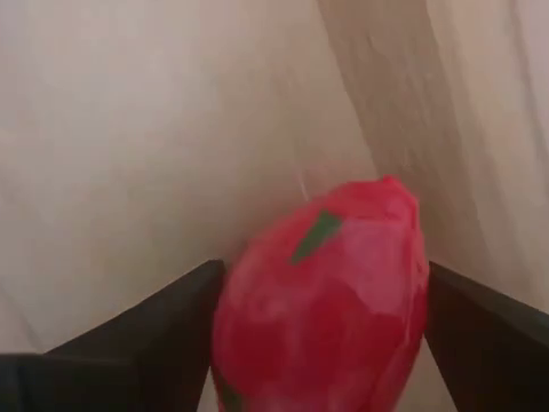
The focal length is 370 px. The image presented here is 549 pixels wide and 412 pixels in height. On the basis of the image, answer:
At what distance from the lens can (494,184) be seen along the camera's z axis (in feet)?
0.351

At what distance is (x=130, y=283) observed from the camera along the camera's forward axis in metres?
0.109

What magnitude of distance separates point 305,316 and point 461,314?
35 millimetres

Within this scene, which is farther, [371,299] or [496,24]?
[496,24]

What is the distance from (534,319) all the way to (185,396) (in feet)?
0.231

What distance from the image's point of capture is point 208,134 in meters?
0.101

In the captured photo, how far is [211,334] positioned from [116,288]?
3.6 centimetres

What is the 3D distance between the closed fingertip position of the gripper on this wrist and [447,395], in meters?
0.064

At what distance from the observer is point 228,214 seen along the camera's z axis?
0.106 m

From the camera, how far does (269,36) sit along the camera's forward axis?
0.096m

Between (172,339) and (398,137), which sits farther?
(398,137)

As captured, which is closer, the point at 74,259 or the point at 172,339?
the point at 172,339

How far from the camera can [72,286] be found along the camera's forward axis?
10.8 cm

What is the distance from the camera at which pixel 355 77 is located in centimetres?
9.9

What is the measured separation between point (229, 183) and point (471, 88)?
7.3cm

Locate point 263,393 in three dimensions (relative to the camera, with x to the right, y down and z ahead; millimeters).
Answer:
(-2, 40, 78)

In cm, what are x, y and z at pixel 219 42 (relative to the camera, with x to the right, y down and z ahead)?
(-1.4, -4.2, 9.6)

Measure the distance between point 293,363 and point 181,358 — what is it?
0.023m

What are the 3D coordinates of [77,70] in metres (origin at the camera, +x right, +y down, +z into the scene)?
(-0.050, -0.035, 0.096)

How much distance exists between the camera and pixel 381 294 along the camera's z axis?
0.077 meters

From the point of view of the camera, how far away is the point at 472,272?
0.113 meters

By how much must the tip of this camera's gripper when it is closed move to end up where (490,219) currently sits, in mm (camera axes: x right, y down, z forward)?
(51, -15, 1)

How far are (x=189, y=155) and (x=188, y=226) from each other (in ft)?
0.066

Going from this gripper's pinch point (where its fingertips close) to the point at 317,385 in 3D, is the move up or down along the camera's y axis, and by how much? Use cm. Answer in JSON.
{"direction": "down", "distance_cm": 1.8}

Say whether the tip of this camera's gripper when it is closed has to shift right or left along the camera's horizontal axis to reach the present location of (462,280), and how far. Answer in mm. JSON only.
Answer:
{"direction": "right", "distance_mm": 31}
